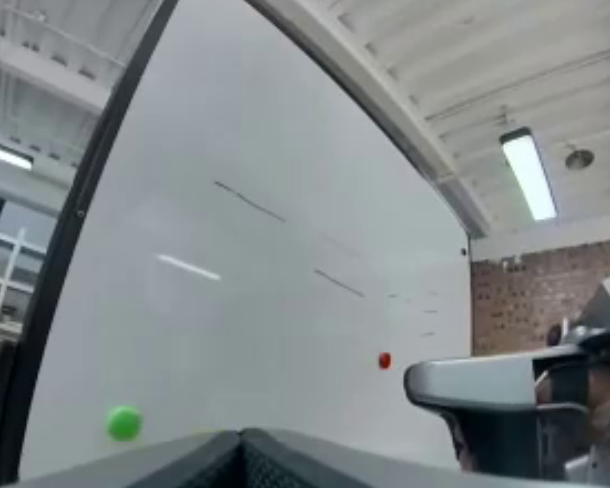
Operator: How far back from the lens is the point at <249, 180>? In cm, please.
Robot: roughly 44.1 cm
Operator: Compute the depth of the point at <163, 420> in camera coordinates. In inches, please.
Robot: roughly 11.3 in
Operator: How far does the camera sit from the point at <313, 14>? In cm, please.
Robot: roughly 165.3 cm
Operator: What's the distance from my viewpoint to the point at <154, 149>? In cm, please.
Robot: roughly 33.5 cm
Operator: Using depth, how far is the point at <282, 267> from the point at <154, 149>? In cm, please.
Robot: roughly 22.8 cm
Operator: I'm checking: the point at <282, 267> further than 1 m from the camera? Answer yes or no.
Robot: no
